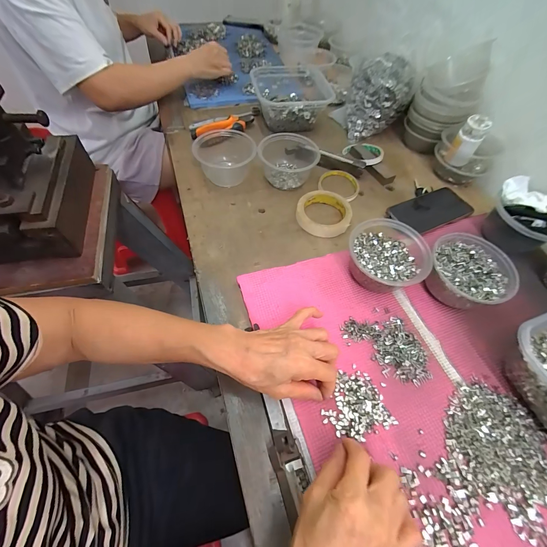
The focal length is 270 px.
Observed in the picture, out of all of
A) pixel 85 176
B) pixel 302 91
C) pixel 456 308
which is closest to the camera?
pixel 456 308

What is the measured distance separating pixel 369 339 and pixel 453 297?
13.4 centimetres

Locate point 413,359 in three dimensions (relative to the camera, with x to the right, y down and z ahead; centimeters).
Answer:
(18.4, 11.4, 36.0)

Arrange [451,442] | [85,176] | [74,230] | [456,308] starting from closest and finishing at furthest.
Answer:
[451,442] < [456,308] < [74,230] < [85,176]

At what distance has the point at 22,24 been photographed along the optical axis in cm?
51.6

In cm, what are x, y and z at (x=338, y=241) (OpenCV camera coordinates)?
(11.4, -5.7, 47.9)

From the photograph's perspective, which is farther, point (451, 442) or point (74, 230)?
point (74, 230)

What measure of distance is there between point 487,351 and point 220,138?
0.608 m

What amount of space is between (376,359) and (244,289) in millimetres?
206

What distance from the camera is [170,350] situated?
297mm

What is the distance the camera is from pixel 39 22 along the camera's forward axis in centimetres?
50.9

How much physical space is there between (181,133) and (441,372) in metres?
0.673

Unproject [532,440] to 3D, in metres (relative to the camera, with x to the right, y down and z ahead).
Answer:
(0.298, 0.191, 0.313)

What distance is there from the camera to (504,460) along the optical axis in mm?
304

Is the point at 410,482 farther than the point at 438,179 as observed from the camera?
No

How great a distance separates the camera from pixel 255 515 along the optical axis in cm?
28.0

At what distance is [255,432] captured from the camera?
0.318m

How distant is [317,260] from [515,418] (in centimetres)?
31.3

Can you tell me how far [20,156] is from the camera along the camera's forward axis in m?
0.406

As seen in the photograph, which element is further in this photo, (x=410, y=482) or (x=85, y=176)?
(x=85, y=176)

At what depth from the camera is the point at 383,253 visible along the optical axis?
16.67 inches

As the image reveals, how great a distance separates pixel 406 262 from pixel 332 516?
1.066 feet

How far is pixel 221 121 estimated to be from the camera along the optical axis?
60.0cm
